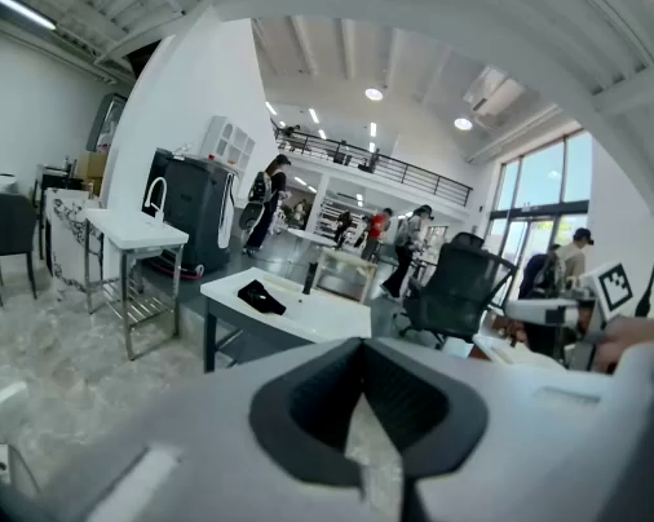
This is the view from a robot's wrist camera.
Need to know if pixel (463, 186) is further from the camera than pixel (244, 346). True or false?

true

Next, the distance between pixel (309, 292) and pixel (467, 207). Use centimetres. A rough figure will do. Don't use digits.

seven hundred thirty centimetres

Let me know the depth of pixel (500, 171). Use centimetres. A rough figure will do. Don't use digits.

four hundred thirty-eight centimetres

